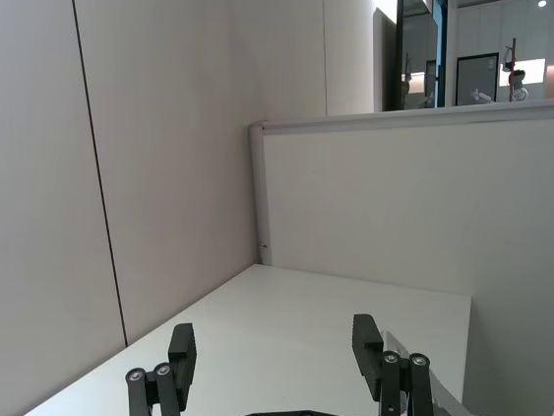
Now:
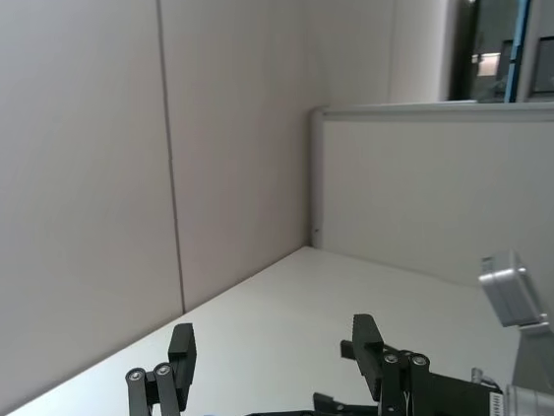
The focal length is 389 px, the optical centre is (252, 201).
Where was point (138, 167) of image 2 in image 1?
[63, 188]
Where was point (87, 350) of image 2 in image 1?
[9, 401]
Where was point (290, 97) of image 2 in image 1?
[228, 112]
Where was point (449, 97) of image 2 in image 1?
[384, 110]
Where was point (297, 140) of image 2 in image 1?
[239, 156]
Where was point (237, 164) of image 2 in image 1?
[176, 182]
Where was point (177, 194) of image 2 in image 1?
[111, 217]
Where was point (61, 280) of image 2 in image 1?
out of view
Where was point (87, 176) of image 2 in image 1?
[1, 201]
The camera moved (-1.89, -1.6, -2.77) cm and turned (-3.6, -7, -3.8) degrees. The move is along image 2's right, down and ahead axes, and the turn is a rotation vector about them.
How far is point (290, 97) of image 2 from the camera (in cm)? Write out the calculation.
In image 1: (228, 112)
Lens distortion: small
Corrected for the turn = (228, 112) rotated by (3.6, 7, 3.8) degrees = (282, 86)
Parallax in y = 86 - 97 = -11 px
Pixels from centre = 86 - 201 = -115 px
Depth = (focal length * move down - pixels from centre * move ahead) / parallax = (389 * (-1.6) - (-115) * (-2.77)) / (-11) = (-622.4 - 318.55) / (-11) = -940.95 / (-11) = 85.5 cm
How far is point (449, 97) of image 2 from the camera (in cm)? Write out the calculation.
In image 1: (384, 110)
Lens distortion: small
Corrected for the turn = (384, 110) rotated by (3.6, 7, 3.8) degrees = (449, 90)
Parallax in y = 90 - 97 = -7 px, too small to triangulate
Estimated depth: about 181.8 cm
